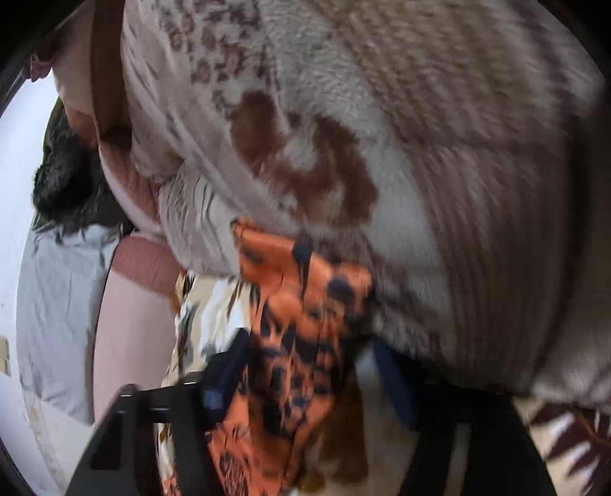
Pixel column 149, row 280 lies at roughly 41.9 centimeters from the camera.
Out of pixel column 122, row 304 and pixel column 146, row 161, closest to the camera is pixel column 146, row 161.
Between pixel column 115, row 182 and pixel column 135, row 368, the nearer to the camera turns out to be pixel column 115, row 182.
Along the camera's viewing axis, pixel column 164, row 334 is 42.2 centimeters out.
